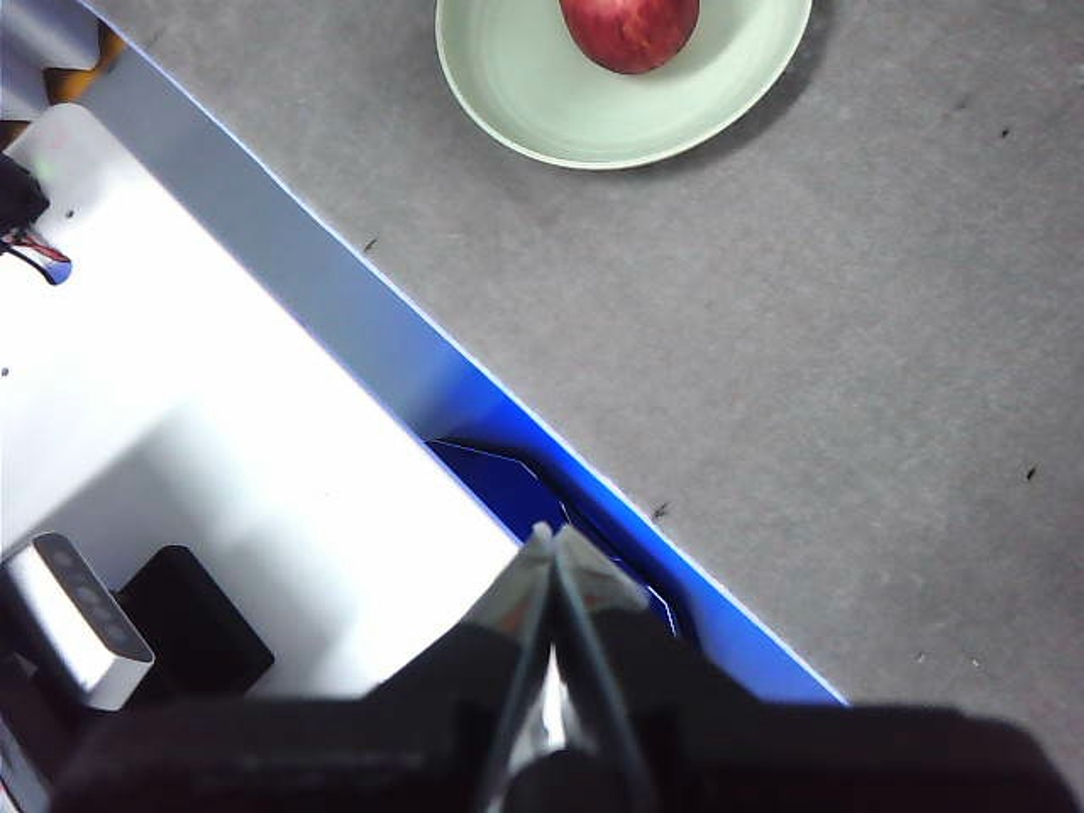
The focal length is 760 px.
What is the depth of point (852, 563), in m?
0.35
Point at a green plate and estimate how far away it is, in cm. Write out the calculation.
Position in the image: (517, 71)
Edge pixels: (451, 84), (771, 84)
Span in the image = 771 - 451 = 320 px
Actual span ≈ 17.0 cm
Distance = focal length * actual span / span in the image = 760 * 17.0 / 320 = 40.4 cm
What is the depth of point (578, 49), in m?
0.43
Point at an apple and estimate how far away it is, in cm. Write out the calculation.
Position in the image: (630, 34)
Edge pixels: (573, 37), (688, 37)
Span in the image = 688 - 573 = 115 px
Actual span ≈ 5.8 cm
Distance = focal length * actual span / span in the image = 760 * 5.8 / 115 = 38.3 cm
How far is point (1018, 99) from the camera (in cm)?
37.4
